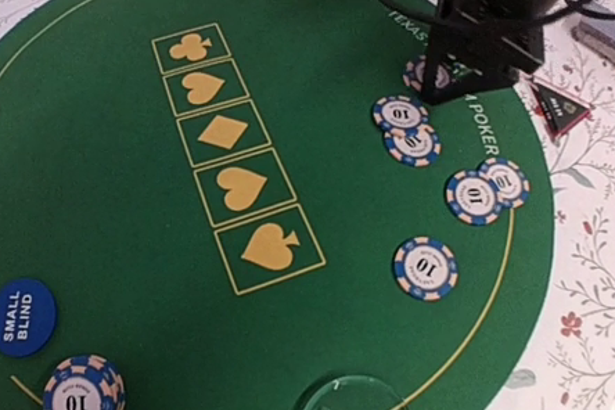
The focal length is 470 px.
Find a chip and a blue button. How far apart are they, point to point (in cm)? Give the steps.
Chip: at (425, 265), depth ~ 27.8 cm
Blue button: at (21, 319), depth ~ 24.3 cm
Difference across the image ~ 24.3 cm
Depth difference = 27.8 - 24.3 = 3.5 cm
Straight-line distance = sqrt(difference across the image**2 + depth difference**2) = sqrt(24.3**2 + 3.5**2) = 24.6 cm
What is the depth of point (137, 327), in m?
0.25
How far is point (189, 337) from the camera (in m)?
0.25
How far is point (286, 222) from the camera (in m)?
0.28
